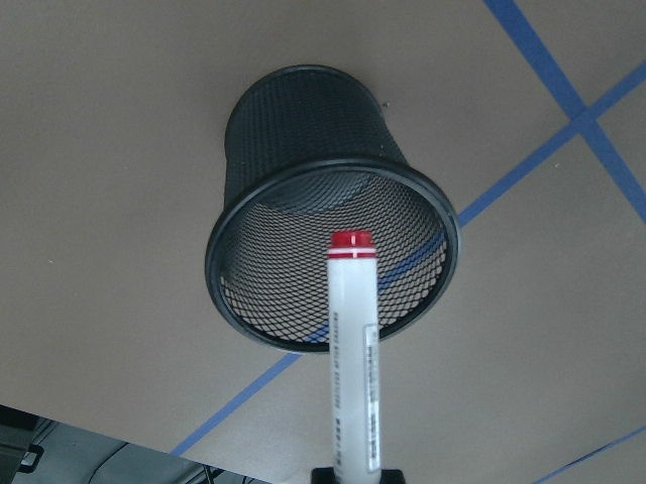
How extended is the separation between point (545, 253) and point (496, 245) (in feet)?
0.129

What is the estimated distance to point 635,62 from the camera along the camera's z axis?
9.49 inches

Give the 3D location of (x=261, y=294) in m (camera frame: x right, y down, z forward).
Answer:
(-0.027, 0.022, 0.204)

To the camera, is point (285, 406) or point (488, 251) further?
point (285, 406)

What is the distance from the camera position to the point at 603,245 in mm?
321

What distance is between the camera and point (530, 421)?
458 mm

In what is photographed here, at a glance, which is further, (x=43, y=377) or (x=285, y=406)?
(x=285, y=406)

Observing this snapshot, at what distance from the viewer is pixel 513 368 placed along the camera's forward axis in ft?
1.307

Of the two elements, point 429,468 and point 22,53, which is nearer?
point 22,53

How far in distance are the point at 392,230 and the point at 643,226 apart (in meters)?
0.210

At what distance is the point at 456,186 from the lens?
0.275 m

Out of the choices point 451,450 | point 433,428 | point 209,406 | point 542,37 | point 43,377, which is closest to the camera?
point 542,37

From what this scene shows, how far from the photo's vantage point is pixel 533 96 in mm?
246

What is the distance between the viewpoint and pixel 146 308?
0.303 m

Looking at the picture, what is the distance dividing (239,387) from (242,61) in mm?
250

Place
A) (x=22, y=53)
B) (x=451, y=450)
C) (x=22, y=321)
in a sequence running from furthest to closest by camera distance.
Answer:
1. (x=451, y=450)
2. (x=22, y=321)
3. (x=22, y=53)

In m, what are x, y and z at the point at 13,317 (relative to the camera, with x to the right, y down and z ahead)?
(-0.194, 0.046, 0.293)

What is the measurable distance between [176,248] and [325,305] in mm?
111

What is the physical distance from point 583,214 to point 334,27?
202 mm

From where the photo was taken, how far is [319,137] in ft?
0.537

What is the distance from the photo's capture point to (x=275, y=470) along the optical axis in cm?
45.6

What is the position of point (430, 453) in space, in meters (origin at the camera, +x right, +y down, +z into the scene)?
(0.108, 0.211, 0.472)

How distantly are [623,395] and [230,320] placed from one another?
1.444 ft
